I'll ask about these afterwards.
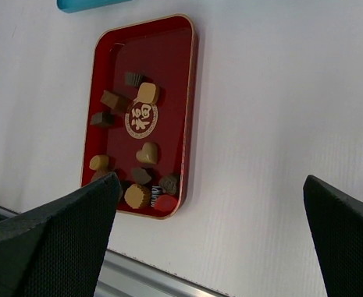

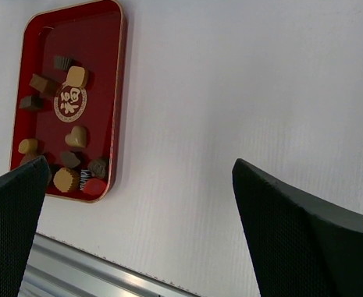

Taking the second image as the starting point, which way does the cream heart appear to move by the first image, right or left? Right
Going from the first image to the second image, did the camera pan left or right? Right
